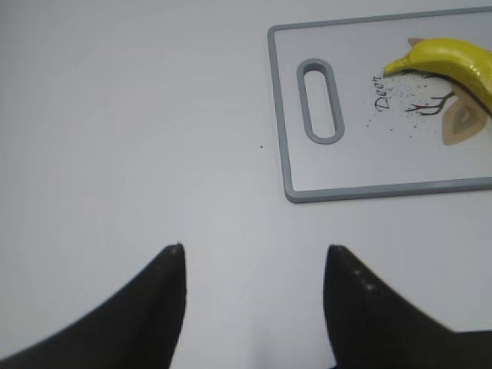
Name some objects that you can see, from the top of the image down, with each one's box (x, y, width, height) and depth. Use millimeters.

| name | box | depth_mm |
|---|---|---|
| white cutting board | [270, 12, 222, 179] | 384 |
| yellow banana | [384, 38, 108, 74] | 385 |

